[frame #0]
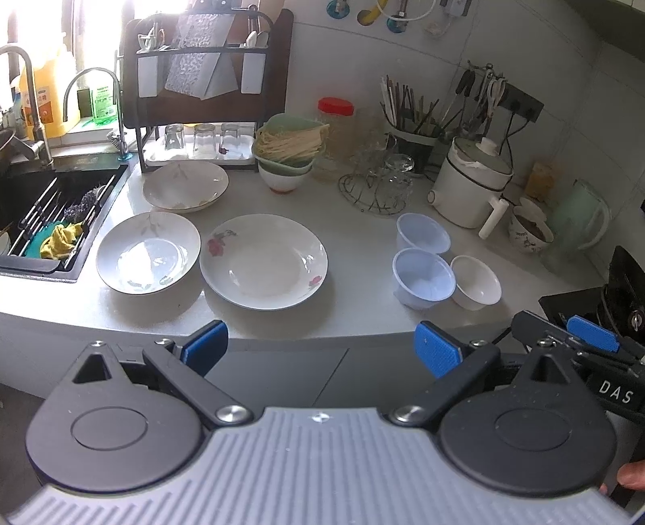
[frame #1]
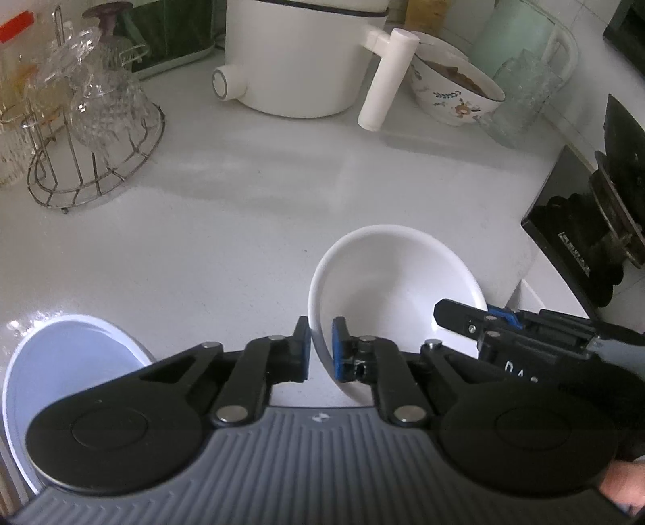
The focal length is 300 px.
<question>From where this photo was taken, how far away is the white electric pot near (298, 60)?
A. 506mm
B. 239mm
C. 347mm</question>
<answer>B. 239mm</answer>
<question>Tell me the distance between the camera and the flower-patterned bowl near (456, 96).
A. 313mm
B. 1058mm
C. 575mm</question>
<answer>A. 313mm</answer>
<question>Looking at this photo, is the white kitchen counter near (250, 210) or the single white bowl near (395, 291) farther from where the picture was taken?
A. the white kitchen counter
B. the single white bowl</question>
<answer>A. the white kitchen counter</answer>
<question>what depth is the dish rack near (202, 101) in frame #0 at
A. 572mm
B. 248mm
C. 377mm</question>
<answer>A. 572mm</answer>
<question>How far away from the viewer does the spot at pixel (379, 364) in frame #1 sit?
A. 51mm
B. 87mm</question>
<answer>B. 87mm</answer>
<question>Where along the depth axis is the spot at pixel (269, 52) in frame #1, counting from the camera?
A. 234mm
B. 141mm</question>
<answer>A. 234mm</answer>
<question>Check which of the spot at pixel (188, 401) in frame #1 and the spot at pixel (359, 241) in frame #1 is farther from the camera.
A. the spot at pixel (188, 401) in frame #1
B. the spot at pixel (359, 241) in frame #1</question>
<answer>B. the spot at pixel (359, 241) in frame #1</answer>
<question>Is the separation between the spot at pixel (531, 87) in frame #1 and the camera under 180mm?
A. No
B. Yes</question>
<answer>A. No</answer>
